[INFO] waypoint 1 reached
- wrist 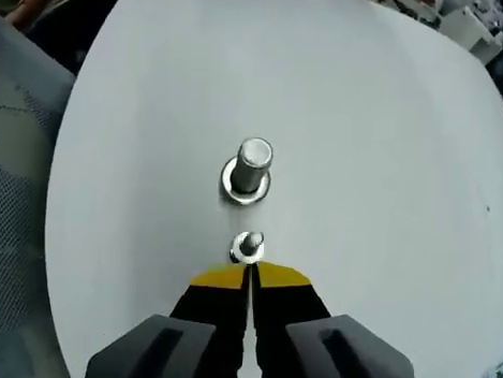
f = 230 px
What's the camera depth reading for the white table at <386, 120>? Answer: It's 8.9 in away.
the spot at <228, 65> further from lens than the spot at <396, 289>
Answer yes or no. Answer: Yes.
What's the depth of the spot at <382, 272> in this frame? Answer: I'd estimate 7.0 in.
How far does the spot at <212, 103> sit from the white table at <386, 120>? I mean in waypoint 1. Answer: That's roughly 7.8 in.
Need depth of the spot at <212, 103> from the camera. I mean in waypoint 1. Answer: Estimated at 7.8 in.
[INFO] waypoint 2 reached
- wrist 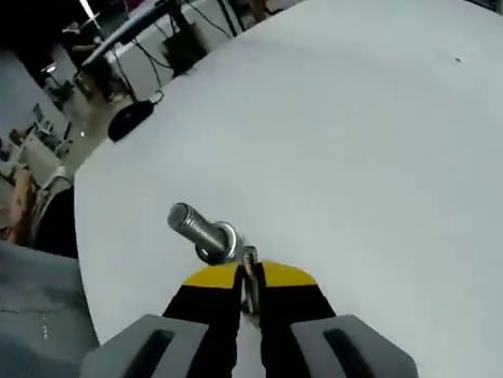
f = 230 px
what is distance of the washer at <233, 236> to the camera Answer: 6.8 in.
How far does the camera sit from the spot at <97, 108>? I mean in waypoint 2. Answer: Around 128.6 in.
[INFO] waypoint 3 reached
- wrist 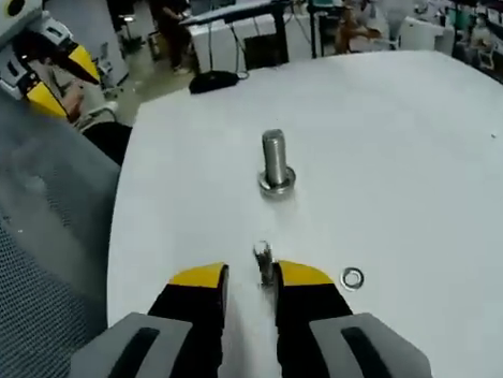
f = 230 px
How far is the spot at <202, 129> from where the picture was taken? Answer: The spot at <202, 129> sits about 13.6 in away.
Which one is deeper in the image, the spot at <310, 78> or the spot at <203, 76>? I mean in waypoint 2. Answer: The spot at <203, 76>, it's more distant.
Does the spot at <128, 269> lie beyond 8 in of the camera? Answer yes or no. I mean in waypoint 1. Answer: No.
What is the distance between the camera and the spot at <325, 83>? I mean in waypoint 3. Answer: Its depth is about 16.4 in.
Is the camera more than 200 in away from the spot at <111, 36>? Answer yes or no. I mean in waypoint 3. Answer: No.
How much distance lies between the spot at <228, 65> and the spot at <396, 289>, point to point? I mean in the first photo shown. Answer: Roughly 11.5 in.
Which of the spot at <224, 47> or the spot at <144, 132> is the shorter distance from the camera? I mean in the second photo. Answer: Pretty sure it's the spot at <144, 132>.
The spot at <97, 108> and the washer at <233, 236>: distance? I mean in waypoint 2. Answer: ~174.8 in
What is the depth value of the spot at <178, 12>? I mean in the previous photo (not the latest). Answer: Its depth is about 20.0 in.
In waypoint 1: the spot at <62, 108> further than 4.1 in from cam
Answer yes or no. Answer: Yes.
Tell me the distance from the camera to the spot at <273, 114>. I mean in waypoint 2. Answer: Maybe 10.4 in.
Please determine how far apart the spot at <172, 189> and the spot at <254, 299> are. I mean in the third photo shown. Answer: I'd say 6.3 in.
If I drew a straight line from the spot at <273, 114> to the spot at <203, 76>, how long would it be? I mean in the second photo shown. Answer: Around 9.0 in.
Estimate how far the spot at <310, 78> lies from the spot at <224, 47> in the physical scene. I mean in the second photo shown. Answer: I get 12.3 in.
